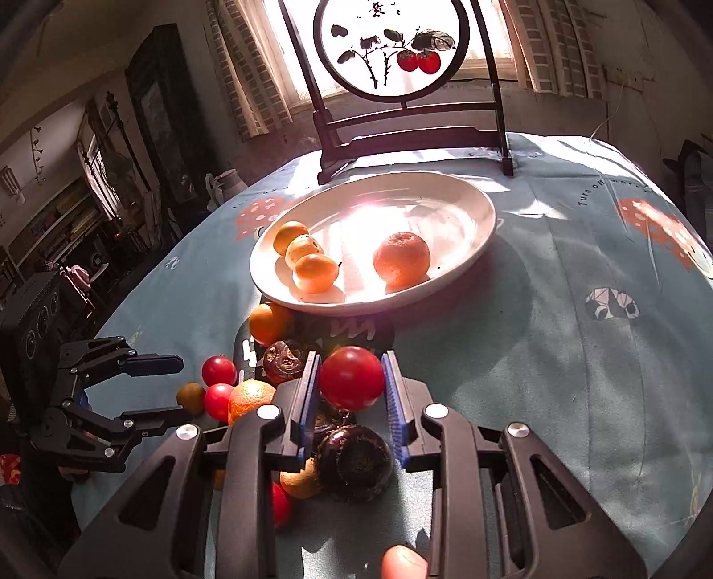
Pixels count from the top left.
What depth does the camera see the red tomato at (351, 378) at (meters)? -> 0.106 m.
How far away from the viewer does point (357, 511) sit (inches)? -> 4.4 in from the camera.
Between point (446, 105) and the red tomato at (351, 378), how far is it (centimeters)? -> Somewhere around 47.1 cm.
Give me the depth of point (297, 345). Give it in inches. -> Roughly 7.5 in from the viewpoint.
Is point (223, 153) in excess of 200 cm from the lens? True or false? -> False
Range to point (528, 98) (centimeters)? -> 64.7 cm or so.
